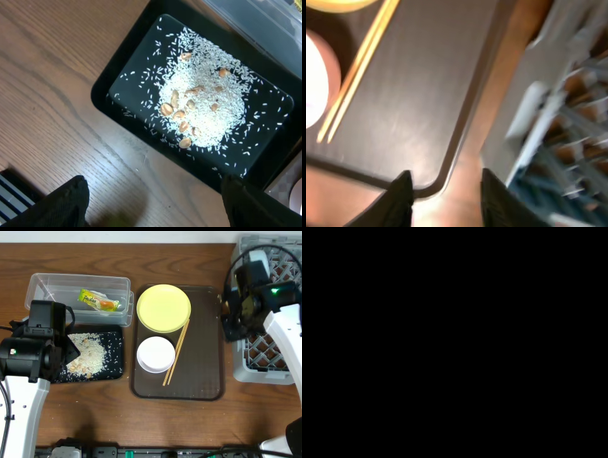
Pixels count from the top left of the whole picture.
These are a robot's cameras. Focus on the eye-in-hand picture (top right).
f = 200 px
In this image, the depth of pixel x=378, y=13 is roughly 22.2cm.
The straight-line distance between the brown serving tray at x=431, y=82 and pixel x=342, y=196 is 23.6cm.
The depth of the brown serving tray at x=431, y=82 is 24.5cm.
Pixel x=449, y=131 sits 26.4cm from the camera.
The depth of pixel x=342, y=196 minus the depth of pixel x=442, y=66 comes out to 7.1cm.
The camera sees pixel x=377, y=30 at a depth of 22.9cm.
